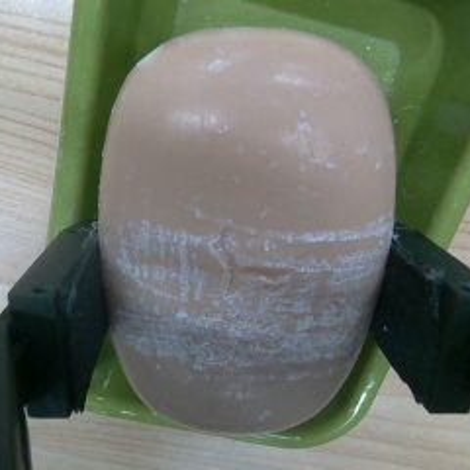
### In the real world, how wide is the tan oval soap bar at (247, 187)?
5.4cm.

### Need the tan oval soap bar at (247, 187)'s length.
7.5cm.

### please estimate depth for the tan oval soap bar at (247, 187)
6.7cm.

